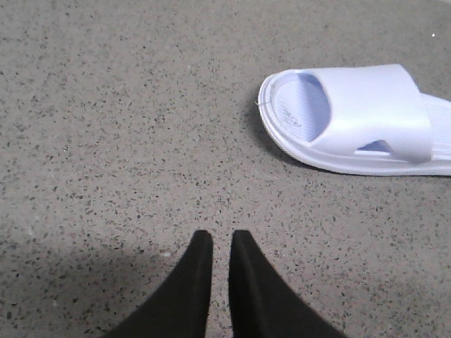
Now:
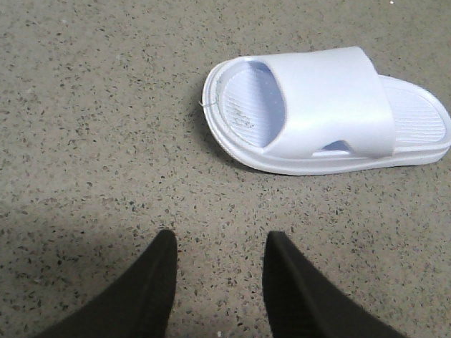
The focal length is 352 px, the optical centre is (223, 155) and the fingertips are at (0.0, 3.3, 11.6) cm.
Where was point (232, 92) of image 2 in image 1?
[283, 97]
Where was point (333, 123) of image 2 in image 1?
[374, 125]
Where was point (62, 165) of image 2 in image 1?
[143, 144]
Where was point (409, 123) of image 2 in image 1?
[448, 137]
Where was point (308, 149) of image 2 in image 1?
[351, 145]
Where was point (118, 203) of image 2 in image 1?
[185, 177]
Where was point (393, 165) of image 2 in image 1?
[433, 173]
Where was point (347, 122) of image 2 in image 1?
[387, 124]
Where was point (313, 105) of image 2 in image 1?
[356, 109]
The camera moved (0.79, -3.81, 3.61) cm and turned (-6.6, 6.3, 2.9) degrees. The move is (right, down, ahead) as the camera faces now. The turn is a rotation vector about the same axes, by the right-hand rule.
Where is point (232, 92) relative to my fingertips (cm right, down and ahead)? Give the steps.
In image 1: (283, 97)
Lens distortion: small
Corrected for the turn = (283, 97) rotated by (6.6, -6.3, -2.9) degrees = (241, 53)
Parallax in y = 53 - 92 = -39 px
Pixels from centre = 53 - 155 = -102 px
Depth = (focal length * move down - pixels from centre * move ahead) / parallax = (352 * (-3.81) - (-102) * 3.61) / (-39) = (-1341.12 - (-368.22)) / (-39) = -972.9 / (-39) = 24.9 cm
Right of the camera = (x - centre x) * depth / focal length = (232 - 223) * 24.9 / 352 = 0.6 cm
Down from the camera = (y - centre y) * depth / focal length = (92 - 155) * 24.9 / 352 = -4.5 cm
Offset = (right, down, depth) - fingertips = (0.6, -4.5, 24.9) - (0.0, 3.3, 11.6) = (0.6, -7.8, 13.3) cm
Would closing now pinch that exact spot? no
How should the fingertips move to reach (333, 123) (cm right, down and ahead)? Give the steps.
In image 1: (374, 125)
Lens distortion: small
Corrected for the turn = (374, 125) rotated by (6.6, -6.3, -2.9) degrees = (330, 79)
Parallax in y = 79 - 123 = -44 px
Pixels from centre = 79 - 155 = -76 px
Depth = (focal length * move down - pixels from centre * move ahead) / parallax = (352 * (-3.81) - (-76) * 3.61) / (-44) = (-1341.12 - (-274.36)) / (-44) = -1066.76 / (-44) = 24.2 cm
Right of the camera = (x - centre x) * depth / focal length = (333 - 223) * 24.2 / 352 = 7.6 cm
Down from the camera = (y - centre y) * depth / focal length = (123 - 155) * 24.2 / 352 = -2.2 cm
Offset = (right, down, depth) - fingertips = (7.6, -2.2, 24.2) - (0.0, 3.3, 11.6) = (7.6, -5.5, 12.6) cm
Would closing now pinch that exact spot? no
